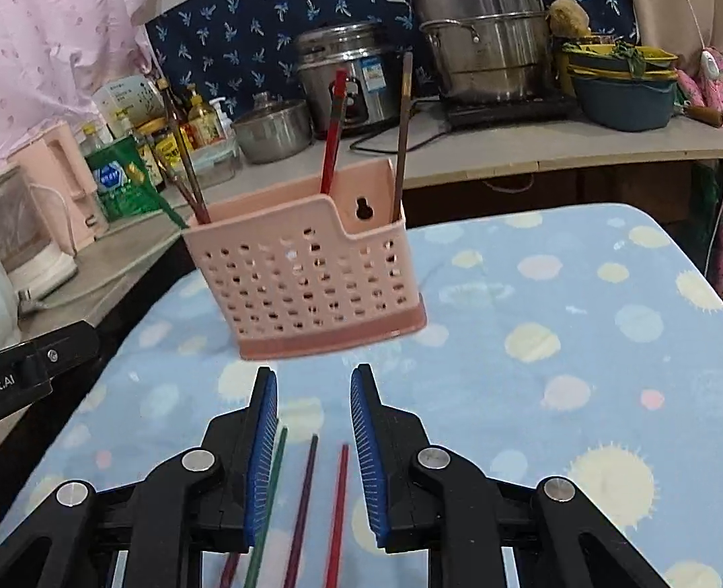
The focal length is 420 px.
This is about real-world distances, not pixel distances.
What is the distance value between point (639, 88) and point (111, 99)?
1269 mm

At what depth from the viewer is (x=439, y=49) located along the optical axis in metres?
0.720

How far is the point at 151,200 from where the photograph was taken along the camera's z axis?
2.569ft

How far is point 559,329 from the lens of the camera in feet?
1.080

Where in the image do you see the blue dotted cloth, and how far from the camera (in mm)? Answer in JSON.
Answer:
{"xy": [578, 337], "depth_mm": 316}

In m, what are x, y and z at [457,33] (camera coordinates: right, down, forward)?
(0.193, -0.482, 0.659)

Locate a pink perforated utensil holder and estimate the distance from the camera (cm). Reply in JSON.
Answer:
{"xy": [309, 284], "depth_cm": 35.0}

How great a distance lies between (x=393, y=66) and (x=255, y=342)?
2.457 ft

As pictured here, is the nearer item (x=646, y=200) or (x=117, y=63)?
(x=646, y=200)

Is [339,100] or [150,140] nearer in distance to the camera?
[339,100]

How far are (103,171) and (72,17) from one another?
0.550m

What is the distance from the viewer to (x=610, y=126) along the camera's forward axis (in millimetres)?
640

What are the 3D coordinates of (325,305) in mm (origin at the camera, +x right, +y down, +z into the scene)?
(-31, 10, 362)

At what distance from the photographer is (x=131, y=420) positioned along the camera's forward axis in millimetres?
357

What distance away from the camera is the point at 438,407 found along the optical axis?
30.2 centimetres

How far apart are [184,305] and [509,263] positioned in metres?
0.409

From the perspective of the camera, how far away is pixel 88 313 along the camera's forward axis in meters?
0.438

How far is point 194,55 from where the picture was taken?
1.080 metres
